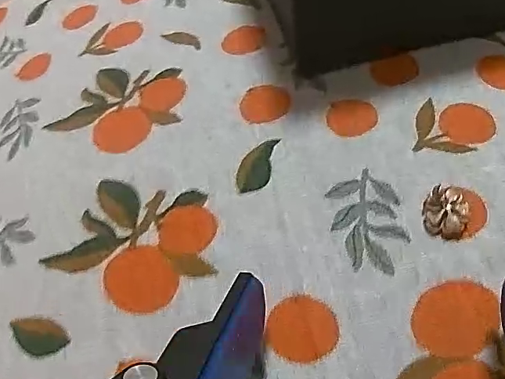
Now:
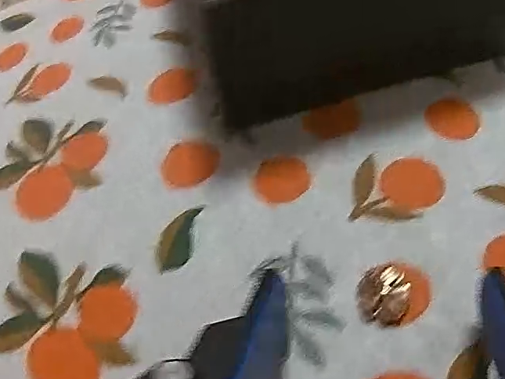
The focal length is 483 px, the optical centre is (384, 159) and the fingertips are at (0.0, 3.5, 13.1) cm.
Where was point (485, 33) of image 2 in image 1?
out of view
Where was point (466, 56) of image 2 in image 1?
out of view
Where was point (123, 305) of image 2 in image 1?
[204, 223]
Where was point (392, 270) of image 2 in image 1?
[452, 192]
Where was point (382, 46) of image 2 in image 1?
[438, 6]
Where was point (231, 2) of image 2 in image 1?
out of view
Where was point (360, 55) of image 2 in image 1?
[419, 14]
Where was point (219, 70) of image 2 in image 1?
[296, 22]
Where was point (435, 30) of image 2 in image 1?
out of view
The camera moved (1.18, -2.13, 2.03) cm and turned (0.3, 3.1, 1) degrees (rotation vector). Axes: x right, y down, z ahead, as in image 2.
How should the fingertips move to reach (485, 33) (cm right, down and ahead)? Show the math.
Match in image 1: out of view, so can't triangulate
Depth ≈ 18.7 cm
Right of the camera ≈ 4.0 cm
Down from the camera ≈ -5.1 cm
From the fingertips = (right, down, depth) − fingertips = (4.0, -5.1, 18.7) − (0.0, 3.5, 13.1) = (4.0, -8.6, 5.6) cm
Between the fingers? no
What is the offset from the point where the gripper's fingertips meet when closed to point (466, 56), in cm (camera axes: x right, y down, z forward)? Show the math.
Match in image 1: out of view, so can't triangulate
Depth ≈ 19.5 cm
Right of the camera ≈ 3.4 cm
Down from the camera ≈ -4.3 cm
From the fingertips = (right, down, depth) − fingertips = (3.4, -4.3, 19.5) − (0.0, 3.5, 13.1) = (3.4, -7.8, 6.4) cm
Between the fingers? no
